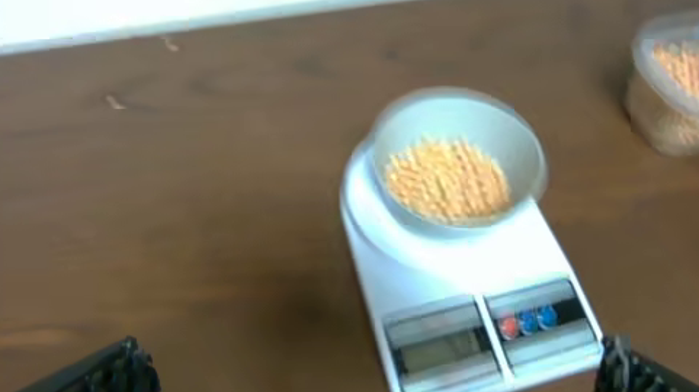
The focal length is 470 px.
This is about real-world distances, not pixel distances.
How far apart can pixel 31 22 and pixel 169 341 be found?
0.372 metres

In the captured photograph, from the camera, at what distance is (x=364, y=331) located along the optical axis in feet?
1.096

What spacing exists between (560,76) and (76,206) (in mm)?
487

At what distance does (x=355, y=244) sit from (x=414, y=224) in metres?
0.052

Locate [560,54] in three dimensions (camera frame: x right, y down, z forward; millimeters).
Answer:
(241, -162, 527)

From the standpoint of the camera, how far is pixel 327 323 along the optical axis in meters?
0.339

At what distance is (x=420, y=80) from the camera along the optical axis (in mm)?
496

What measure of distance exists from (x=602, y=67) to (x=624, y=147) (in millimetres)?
122

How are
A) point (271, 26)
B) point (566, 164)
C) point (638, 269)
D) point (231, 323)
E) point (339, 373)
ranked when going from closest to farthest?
point (339, 373) → point (231, 323) → point (638, 269) → point (566, 164) → point (271, 26)

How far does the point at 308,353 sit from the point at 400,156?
0.158 meters

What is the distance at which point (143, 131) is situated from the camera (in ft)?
1.479

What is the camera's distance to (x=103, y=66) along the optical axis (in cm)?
50.5

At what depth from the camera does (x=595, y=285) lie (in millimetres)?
355

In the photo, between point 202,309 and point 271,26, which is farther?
point 271,26

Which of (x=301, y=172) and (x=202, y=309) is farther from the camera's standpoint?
(x=301, y=172)

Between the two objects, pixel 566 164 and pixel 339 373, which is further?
pixel 566 164

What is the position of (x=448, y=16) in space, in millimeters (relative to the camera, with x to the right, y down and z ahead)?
(120, -216, 567)

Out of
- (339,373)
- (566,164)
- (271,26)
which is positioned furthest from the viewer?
(271,26)

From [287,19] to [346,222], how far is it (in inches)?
12.03

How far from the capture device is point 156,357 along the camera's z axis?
12.76 inches

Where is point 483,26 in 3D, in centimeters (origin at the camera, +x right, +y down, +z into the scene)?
(15.9, -20.1, 55.6)

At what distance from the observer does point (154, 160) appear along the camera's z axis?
0.429m

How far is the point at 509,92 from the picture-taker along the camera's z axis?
19.17 inches
